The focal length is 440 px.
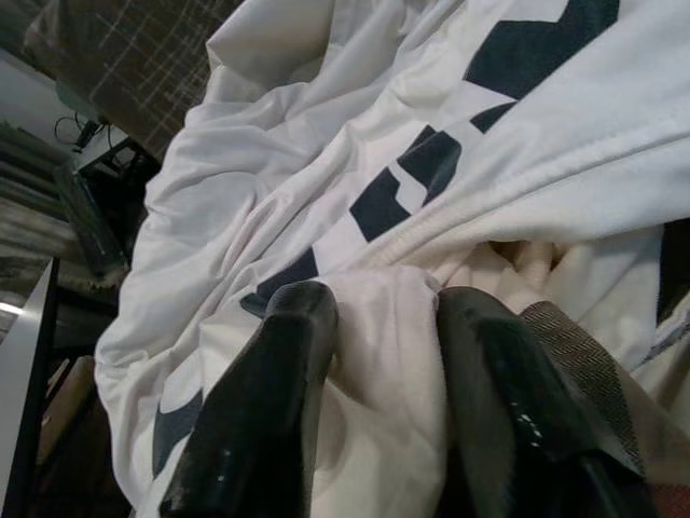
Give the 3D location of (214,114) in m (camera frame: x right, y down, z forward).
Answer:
(-0.087, -0.094, 0.281)

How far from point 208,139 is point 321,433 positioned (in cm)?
22.8

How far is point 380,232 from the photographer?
17.9cm

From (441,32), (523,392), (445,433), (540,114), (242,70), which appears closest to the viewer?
(523,392)

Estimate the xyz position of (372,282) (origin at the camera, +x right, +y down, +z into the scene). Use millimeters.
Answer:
(6, 6, 115)

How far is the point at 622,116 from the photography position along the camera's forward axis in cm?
9.2

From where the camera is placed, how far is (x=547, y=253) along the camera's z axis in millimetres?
118

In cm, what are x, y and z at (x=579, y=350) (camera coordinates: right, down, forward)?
(5.1, 2.0, 9.6)

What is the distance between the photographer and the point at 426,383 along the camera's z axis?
9.1 cm

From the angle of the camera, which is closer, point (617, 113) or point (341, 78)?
point (617, 113)

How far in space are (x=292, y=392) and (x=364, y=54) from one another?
0.883 ft

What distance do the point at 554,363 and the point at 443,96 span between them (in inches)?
6.44

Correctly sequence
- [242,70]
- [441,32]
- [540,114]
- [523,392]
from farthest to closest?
1. [242,70]
2. [441,32]
3. [540,114]
4. [523,392]

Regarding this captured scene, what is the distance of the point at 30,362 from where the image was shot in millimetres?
693

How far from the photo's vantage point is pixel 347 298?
0.361 feet

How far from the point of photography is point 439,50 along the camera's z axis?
9.00 inches

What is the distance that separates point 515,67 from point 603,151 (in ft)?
0.22

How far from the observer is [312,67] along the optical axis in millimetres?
321

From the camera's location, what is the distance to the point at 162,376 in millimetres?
239

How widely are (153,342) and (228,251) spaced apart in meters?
0.07

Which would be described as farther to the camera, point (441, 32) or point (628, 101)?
point (441, 32)

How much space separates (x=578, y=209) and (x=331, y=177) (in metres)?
0.17

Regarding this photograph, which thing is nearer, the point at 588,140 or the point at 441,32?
the point at 588,140
